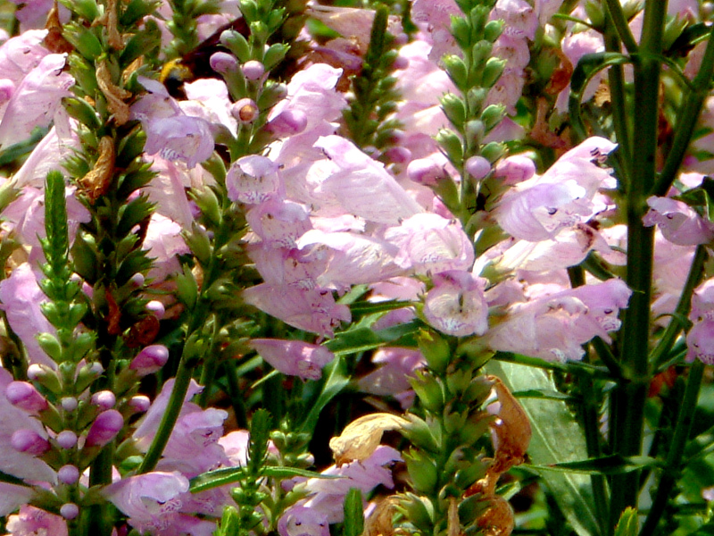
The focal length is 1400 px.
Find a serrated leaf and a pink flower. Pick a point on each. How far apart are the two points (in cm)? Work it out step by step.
Serrated leaf: pixel (602, 464), depth ≈ 30.0 cm
Pink flower: pixel (561, 322), depth ≈ 27.2 cm
Difference in the image plane ≈ 3.4 cm
Depth difference = 30.0 − 27.2 = 2.8 cm
Total distance = √(difference in the image plane² + depth difference²) = √(3.4² + 2.8²) = 4.4 cm
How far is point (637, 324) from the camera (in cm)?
32.8
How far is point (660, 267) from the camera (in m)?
0.356
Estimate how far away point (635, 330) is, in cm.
32.8
